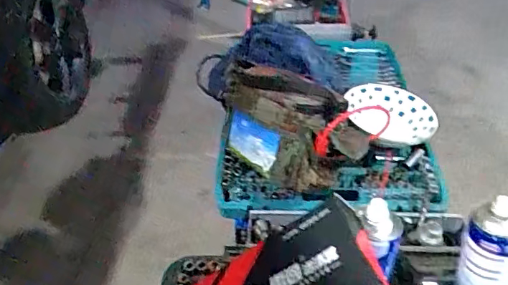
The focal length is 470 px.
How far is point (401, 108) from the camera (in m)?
1.03
